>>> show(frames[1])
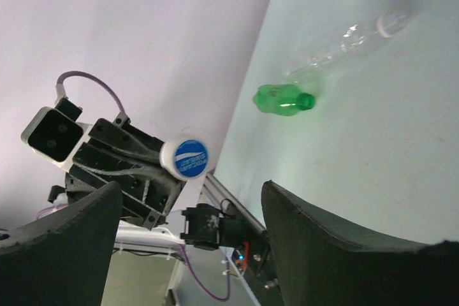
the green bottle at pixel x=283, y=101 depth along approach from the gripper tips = 32 cm
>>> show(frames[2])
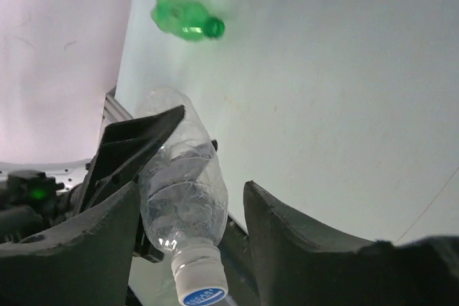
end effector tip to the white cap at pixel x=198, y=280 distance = 5 cm
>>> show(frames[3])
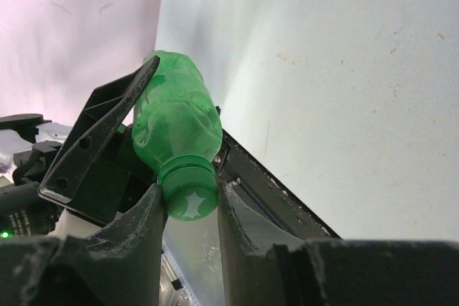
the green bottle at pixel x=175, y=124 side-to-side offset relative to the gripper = 1 cm left
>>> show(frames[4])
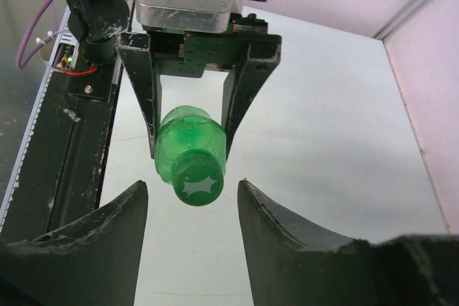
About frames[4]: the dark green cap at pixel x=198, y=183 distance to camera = 16 cm
